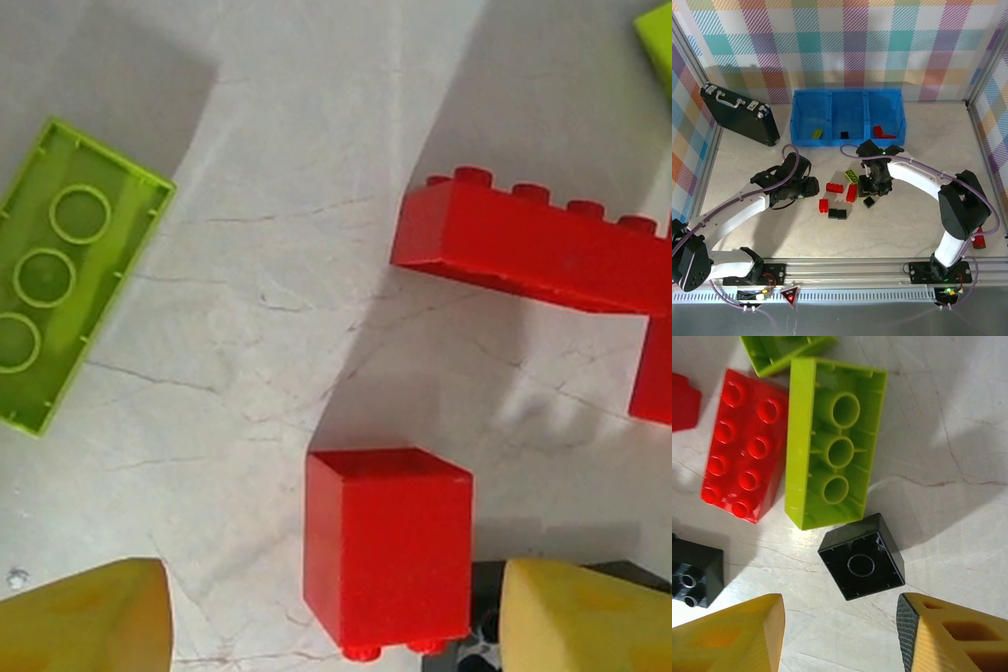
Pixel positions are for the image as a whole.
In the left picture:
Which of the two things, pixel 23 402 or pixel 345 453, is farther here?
pixel 345 453

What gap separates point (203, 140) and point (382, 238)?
0.052m

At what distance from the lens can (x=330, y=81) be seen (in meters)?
0.204

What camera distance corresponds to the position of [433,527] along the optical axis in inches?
7.21

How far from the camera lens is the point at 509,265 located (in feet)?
0.612

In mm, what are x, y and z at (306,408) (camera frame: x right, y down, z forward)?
(-8, 18, 206)

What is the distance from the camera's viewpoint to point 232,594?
20.3cm

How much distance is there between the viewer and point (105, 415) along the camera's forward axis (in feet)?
0.628

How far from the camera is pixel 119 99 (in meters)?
0.188

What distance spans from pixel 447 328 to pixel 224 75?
0.088 meters

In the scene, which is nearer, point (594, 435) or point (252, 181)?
point (252, 181)

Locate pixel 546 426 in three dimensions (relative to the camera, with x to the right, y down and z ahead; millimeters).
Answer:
(59, 25, 228)

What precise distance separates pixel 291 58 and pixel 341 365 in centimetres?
7.9

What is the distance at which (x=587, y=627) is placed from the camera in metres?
0.073

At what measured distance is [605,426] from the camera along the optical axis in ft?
0.767
